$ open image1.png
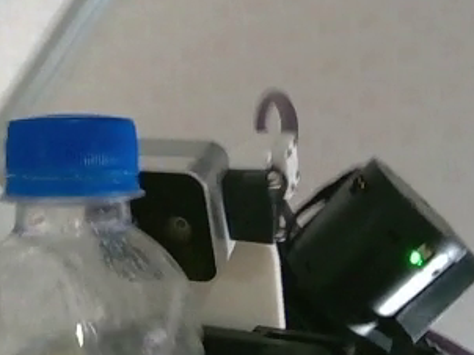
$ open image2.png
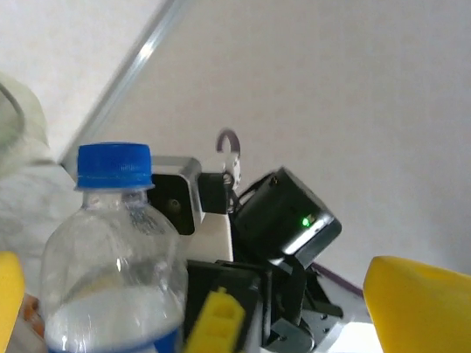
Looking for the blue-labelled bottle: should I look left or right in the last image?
left

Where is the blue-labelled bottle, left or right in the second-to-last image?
left

